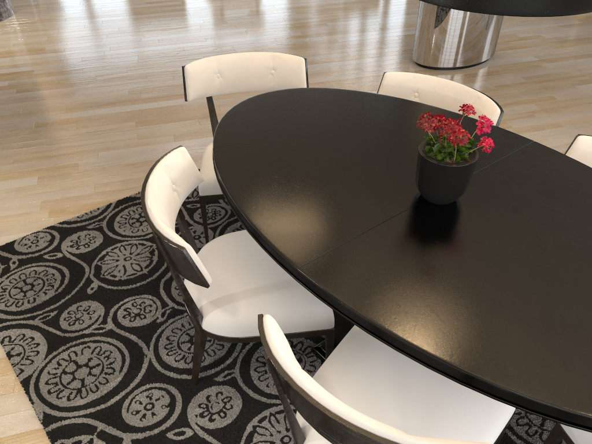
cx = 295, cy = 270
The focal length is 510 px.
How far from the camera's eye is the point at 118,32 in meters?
5.34

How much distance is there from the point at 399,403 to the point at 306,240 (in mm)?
558

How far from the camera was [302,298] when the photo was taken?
6.00ft

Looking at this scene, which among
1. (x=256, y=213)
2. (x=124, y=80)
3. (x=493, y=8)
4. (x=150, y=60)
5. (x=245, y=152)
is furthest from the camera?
(x=150, y=60)

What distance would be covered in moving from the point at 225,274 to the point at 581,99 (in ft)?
11.9

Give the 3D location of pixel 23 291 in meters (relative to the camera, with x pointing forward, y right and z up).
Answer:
(2.47, -1.32, -0.10)

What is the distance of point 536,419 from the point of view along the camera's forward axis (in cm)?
195

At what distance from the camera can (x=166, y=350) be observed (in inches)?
86.4

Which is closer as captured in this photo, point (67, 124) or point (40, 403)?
point (40, 403)

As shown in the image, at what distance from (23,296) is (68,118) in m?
1.96

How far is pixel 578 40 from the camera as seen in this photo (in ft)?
16.9

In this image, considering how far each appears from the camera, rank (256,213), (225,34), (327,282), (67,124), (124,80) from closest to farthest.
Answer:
(327,282)
(256,213)
(67,124)
(124,80)
(225,34)

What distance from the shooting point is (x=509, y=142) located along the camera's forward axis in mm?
2000

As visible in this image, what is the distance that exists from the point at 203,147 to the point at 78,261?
1.30m

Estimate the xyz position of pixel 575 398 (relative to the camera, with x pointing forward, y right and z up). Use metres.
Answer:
(1.13, 0.62, -0.28)

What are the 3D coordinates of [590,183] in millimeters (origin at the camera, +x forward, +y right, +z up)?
(1782, 1029, 305)

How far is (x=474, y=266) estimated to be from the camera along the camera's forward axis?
4.79 ft

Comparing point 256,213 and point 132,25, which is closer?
point 256,213

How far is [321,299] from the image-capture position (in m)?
1.42

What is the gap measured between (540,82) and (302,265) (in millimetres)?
3901

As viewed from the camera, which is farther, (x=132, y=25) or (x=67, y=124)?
(x=132, y=25)

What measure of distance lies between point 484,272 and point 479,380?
1.23ft

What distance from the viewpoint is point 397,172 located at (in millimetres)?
1837
